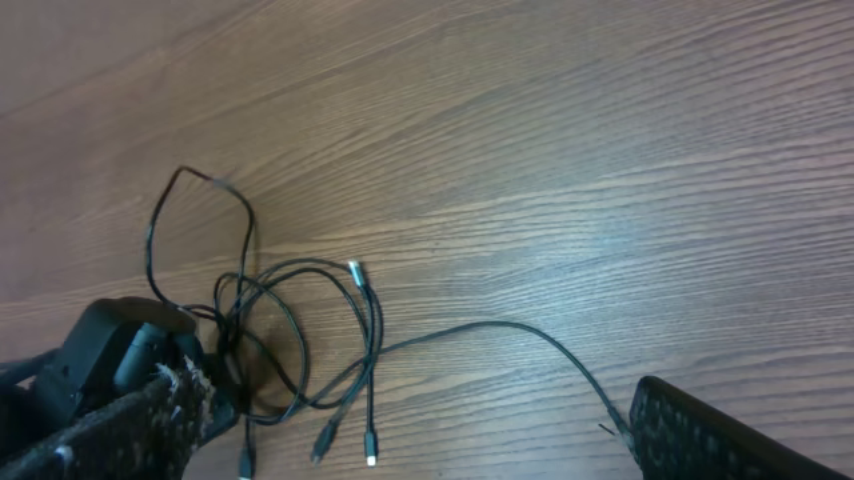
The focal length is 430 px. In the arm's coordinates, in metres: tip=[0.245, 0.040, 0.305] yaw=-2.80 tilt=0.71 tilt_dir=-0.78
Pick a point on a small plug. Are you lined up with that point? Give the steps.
Small plug: at (368, 434)
Where the gripper would land if lowered straight down: (549, 344)
Offset right in the picture ≈ -0.179 m
Offset up in the picture ≈ -0.091 m
Picture right, in the arm's axes = (cos(yaw), sin(yaw)) = (cos(-2.80), sin(-2.80)) = (-0.942, -0.335)
Picture up, in the arm's axes = (-sin(yaw), cos(yaw)) = (0.335, -0.942)
Move = offset right × picture right + offset up × picture up = -0.179 × (-0.942, -0.335) + (-0.091) × (0.335, -0.942) = (0.138, 0.146) m
Goal = tip + move = (0.245, 0.040) + (0.138, 0.146) = (0.383, 0.186) m
Distance to move = √(0.138² + 0.146²) = 0.201 m
Lined up (within 0.02 m)? 0.201 ≥ 0.02, so no
